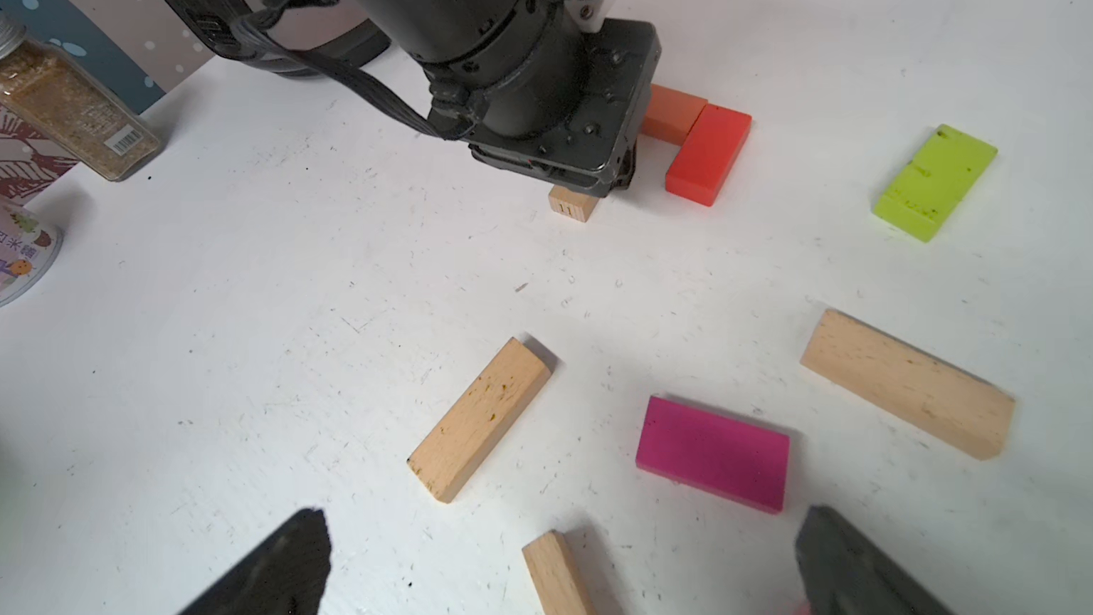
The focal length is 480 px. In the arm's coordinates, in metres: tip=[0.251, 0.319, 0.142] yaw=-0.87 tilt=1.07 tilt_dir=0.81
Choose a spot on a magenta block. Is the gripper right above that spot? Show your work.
Magenta block: pixel (714, 451)
Where the gripper would land: (627, 574)
Error right in the picture ≈ 0.041 m
Error up in the picture ≈ 0.041 m
Picture right, in the arm's axes = (cos(yaw), sin(yaw)) = (cos(-0.87), sin(-0.87)) = (0.645, -0.764)
Picture up, in the arm's axes = (-sin(yaw), cos(yaw)) = (0.764, 0.645)
Move = error right × picture right + error up × picture up = 0.041 × (0.645, -0.764) + 0.041 × (0.764, 0.645) = (0.058, -0.005) m
Goal = tip + move = (0.251, 0.319) + (0.058, -0.005) = (0.309, 0.314) m
Length of the move = √(0.058² + (-0.005)²) = 0.058 m
Lined up (within 0.02 m)? 0.058 ≥ 0.02, so no
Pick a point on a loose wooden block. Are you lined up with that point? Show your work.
Loose wooden block: pixel (572, 607)
Where the gripper would land: (627, 574)
Error right in the picture ≈ -0.019 m
Error up in the picture ≈ -0.012 m
Picture right, in the arm's axes = (cos(yaw), sin(yaw)) = (cos(-0.87), sin(-0.87)) = (0.645, -0.764)
Picture up, in the arm's axes = (-sin(yaw), cos(yaw)) = (0.764, 0.645)
Move = error right × picture right + error up × picture up = -0.019 × (0.645, -0.764) + (-0.012) × (0.764, 0.645) = (-0.021, 0.007) m
Goal = tip + move = (0.251, 0.319) + (-0.021, 0.007) = (0.230, 0.326) m
Length of the move = √((-0.021)² + 0.007²) = 0.022 m
Lined up (within 0.02 m)? 0.022 ≥ 0.02, so no
